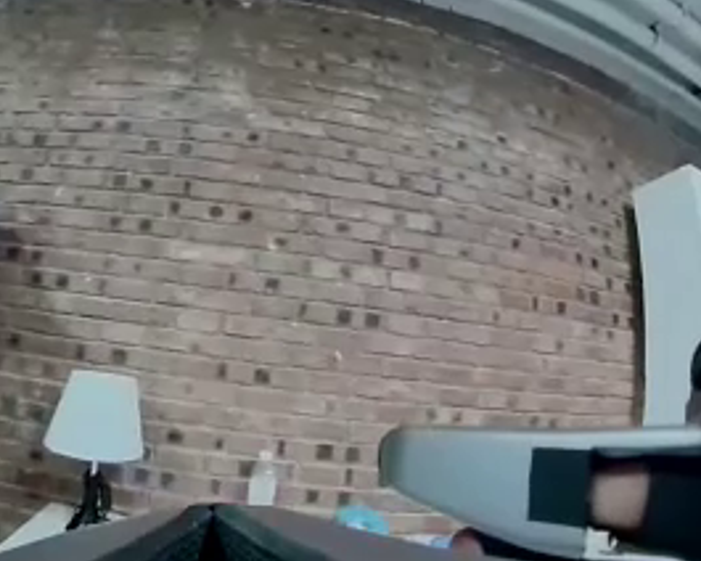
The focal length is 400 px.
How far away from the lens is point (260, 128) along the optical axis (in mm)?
1097

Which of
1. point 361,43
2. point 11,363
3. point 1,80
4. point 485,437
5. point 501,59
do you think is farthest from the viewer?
point 501,59

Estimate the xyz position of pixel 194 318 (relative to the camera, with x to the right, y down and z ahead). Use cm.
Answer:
(-37.7, 9.4, 92.9)

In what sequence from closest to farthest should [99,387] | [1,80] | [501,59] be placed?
[99,387] < [1,80] < [501,59]

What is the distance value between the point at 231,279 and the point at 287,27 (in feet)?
2.849

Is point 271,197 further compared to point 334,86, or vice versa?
point 334,86

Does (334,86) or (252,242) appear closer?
(252,242)

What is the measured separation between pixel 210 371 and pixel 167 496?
13.08 inches

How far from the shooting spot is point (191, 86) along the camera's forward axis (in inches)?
41.68

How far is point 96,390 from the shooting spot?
0.656 metres

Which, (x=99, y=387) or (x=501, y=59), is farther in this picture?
(x=501, y=59)

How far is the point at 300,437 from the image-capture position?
3.151ft

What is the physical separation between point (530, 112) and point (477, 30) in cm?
37.6

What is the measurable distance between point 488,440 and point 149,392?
36.20 inches

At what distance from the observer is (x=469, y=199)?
1275 millimetres

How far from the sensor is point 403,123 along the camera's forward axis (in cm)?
125.8

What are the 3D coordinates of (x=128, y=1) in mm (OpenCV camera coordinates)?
(-662, -970, 1059)

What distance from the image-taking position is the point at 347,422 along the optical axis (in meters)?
1.010

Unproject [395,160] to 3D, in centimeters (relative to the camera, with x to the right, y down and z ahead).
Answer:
(14.1, -35.3, 121.6)

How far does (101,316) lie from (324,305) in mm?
572

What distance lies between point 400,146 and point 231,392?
0.863m

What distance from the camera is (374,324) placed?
3.562 feet

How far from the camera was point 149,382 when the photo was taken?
859 millimetres
